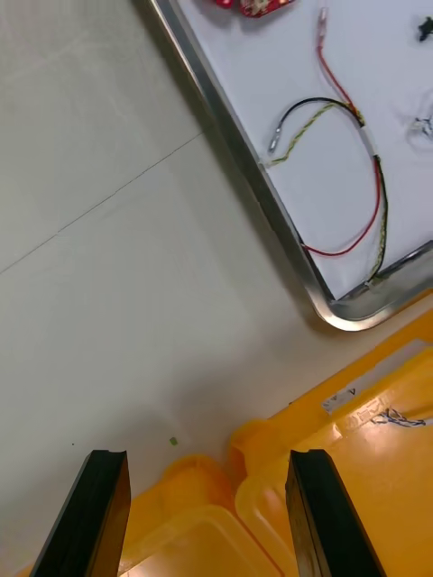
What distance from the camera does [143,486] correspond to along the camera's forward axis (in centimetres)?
30.6

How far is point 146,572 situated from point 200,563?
5.0 centimetres

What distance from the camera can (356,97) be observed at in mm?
264

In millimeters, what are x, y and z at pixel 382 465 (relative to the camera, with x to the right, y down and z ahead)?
(162, 166, 329)

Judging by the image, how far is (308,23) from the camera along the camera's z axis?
252 millimetres

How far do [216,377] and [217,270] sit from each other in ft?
0.29

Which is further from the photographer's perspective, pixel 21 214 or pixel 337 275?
pixel 337 275

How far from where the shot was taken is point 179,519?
240 mm

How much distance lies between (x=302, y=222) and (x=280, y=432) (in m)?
0.17

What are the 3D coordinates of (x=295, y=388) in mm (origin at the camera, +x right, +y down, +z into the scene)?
(75, 87, 308)

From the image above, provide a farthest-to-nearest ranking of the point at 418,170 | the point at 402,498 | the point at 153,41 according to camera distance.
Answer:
the point at 402,498 → the point at 418,170 → the point at 153,41

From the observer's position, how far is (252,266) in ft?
0.93

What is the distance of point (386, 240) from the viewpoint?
29.1 centimetres

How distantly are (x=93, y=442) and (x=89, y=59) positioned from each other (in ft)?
0.94

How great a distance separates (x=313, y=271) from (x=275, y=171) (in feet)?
0.28

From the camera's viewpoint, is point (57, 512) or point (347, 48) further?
point (57, 512)

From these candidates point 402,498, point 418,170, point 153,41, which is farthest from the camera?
point 402,498

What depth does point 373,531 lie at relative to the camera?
34.3cm

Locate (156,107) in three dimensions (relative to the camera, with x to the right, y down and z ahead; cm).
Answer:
(-3.7, -12.8, 25.1)

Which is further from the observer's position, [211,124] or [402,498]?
[402,498]

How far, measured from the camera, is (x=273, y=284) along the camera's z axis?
11.33 inches

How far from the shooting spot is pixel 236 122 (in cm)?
25.7

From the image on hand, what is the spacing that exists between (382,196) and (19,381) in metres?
0.32
